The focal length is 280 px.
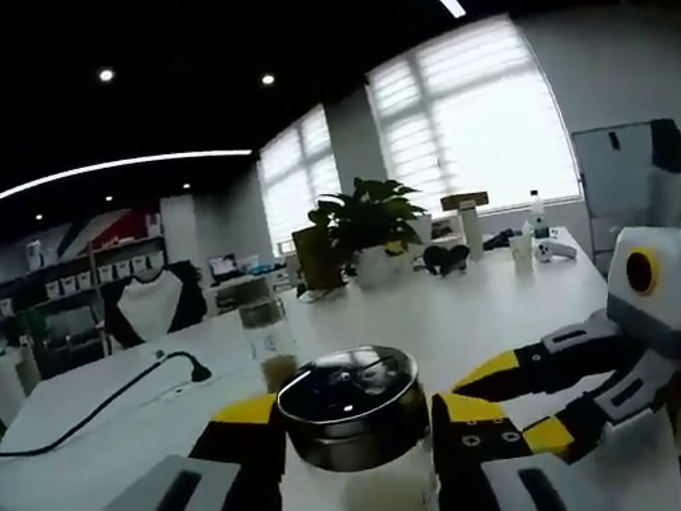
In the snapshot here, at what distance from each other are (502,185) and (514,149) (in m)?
0.323

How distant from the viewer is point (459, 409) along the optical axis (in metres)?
0.080

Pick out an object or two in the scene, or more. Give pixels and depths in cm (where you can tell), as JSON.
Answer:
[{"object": "seasoning bottle", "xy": [354, 470]}, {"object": "potted plant", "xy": [366, 222], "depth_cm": 90.0}, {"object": "metal lid", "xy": [353, 402]}, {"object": "black cable", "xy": [91, 414]}, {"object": "white counter", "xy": [486, 324], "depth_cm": 38.2}]

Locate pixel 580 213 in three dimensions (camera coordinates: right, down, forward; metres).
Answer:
(1.741, -0.347, 1.475)

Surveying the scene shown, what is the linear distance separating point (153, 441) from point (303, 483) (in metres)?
0.215

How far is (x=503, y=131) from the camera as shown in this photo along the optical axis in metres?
1.819

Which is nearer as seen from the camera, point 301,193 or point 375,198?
point 375,198

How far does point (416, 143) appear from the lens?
2393 millimetres

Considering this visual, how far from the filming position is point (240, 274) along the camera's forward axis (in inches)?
129.17

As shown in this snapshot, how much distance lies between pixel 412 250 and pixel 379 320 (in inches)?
24.69

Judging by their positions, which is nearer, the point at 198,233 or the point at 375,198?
the point at 375,198

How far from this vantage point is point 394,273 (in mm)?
882

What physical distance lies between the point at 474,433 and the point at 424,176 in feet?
8.483

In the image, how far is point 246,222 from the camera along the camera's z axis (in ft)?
15.652

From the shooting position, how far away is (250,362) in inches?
18.09

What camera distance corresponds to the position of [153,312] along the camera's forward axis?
918 mm

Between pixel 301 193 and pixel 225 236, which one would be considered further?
pixel 225 236

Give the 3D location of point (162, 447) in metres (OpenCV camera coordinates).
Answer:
(-0.209, 0.211, 0.213)
